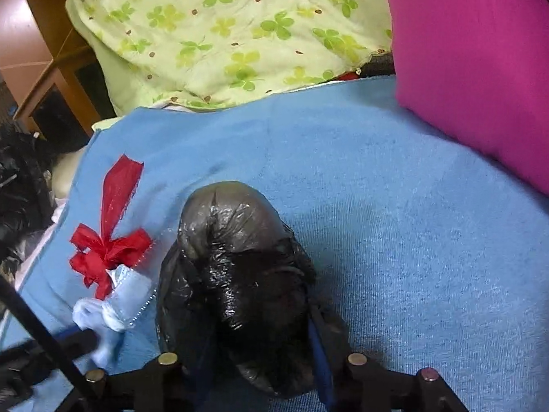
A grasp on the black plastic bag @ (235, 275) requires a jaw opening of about 7.3 cm.
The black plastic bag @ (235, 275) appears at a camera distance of 10.8 cm.
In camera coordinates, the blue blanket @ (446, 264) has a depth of 12.4 cm.
